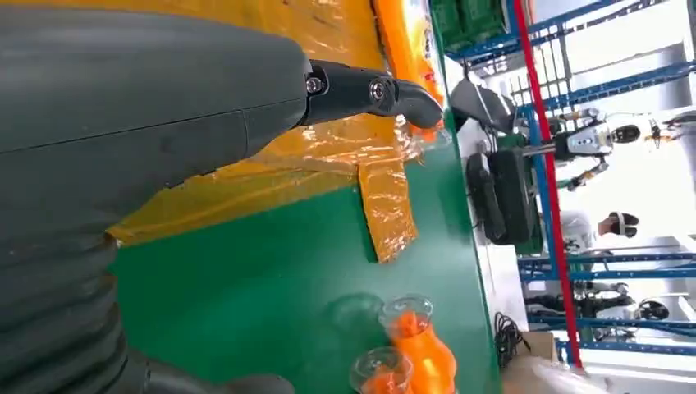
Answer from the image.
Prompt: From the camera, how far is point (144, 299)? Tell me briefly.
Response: Point (144, 299) has a depth from the camera of 19.8 centimeters.

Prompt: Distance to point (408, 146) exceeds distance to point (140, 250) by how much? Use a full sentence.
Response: The offset in depth of point (408, 146) relative to point (140, 250) is 32.8 centimeters.

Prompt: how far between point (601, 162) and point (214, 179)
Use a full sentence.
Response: Measured in 3D, the distance from point (601, 162) to point (214, 179) is 370.9 centimeters.

